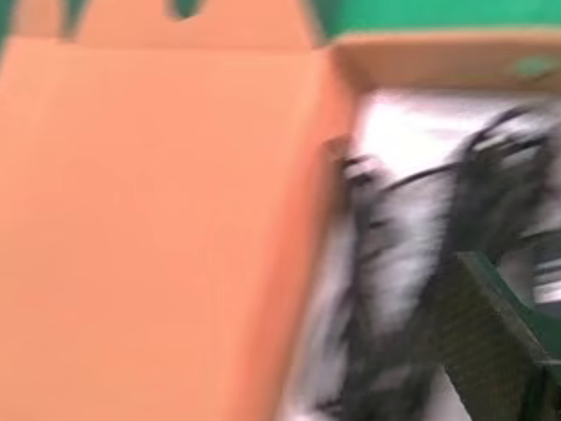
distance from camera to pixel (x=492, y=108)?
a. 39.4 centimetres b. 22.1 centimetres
a

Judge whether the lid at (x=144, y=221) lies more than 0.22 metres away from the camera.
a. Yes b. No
a

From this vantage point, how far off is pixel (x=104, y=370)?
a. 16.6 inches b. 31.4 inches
a

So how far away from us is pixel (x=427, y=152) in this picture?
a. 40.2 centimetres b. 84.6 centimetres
a

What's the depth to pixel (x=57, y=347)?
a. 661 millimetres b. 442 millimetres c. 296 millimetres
b

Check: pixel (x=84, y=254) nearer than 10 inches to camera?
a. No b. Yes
a

